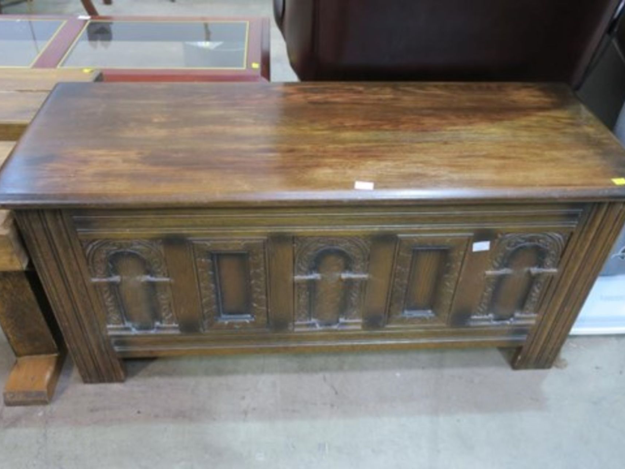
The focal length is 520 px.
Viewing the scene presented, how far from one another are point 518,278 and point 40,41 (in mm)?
1853

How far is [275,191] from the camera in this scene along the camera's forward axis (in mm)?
948

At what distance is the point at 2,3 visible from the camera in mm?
4001

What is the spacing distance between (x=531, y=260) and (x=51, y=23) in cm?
202

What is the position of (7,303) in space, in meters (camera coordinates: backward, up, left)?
(-1.18, -0.16, 0.69)

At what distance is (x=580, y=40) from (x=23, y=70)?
1.57 metres

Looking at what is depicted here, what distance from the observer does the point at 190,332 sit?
1211 mm

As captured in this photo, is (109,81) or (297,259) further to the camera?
(109,81)

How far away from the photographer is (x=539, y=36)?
124cm

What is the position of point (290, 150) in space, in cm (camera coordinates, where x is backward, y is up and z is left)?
(-106, 17, 5)

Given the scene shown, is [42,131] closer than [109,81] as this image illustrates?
Yes

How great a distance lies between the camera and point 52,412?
1247 mm

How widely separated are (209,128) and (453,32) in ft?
2.02

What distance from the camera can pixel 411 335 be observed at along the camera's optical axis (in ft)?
4.15

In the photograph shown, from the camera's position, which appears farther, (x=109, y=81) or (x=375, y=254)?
(x=109, y=81)

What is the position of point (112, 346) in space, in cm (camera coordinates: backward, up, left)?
(-122, -26, 47)

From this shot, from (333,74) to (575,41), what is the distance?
1.95ft

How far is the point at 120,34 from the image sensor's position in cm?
205

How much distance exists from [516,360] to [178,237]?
91 cm

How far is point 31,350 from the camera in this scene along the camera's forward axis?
1287mm

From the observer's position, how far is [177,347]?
1.24 metres
